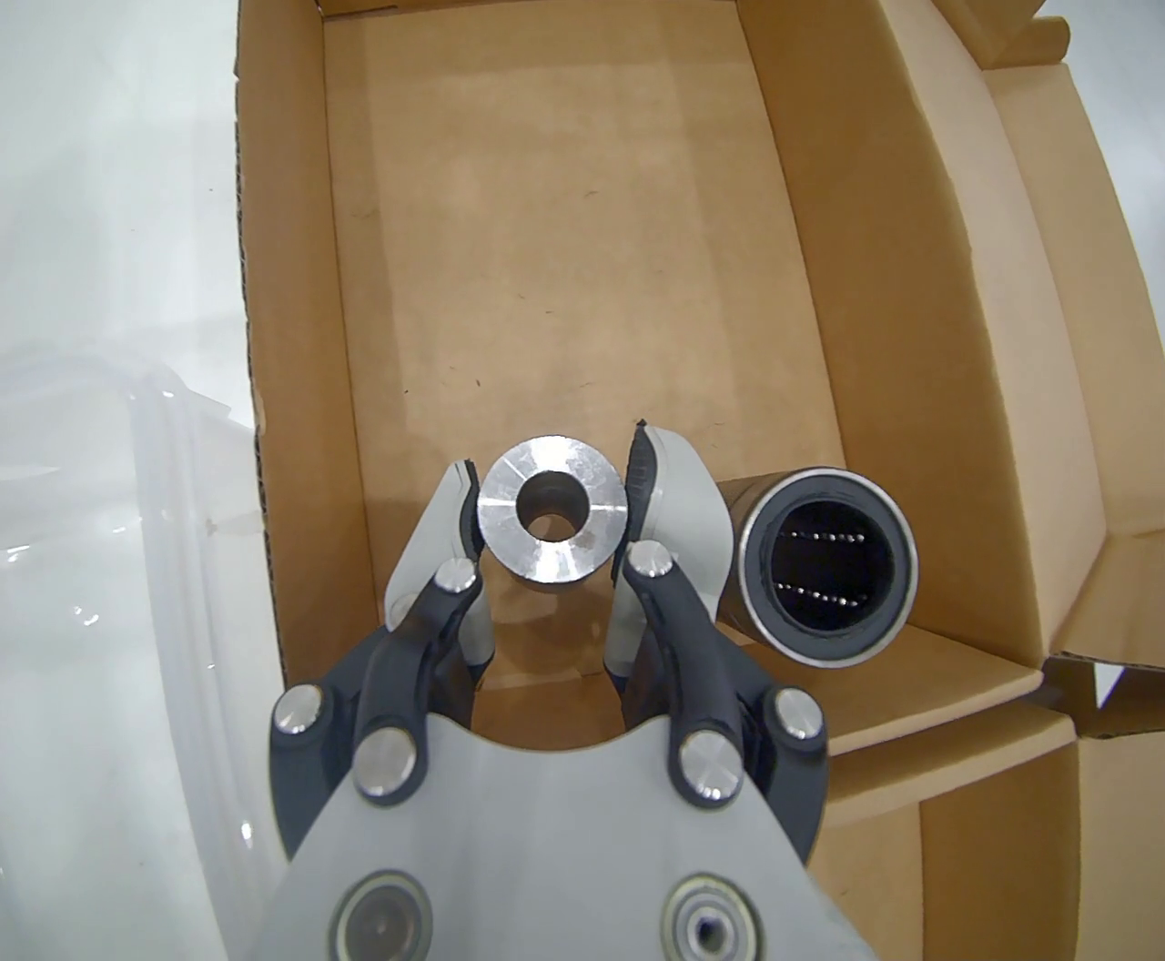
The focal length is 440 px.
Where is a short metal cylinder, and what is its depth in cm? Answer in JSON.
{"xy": [823, 581], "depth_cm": 12.4}
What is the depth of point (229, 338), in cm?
17.2
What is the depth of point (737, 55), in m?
0.195
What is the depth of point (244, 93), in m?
0.115
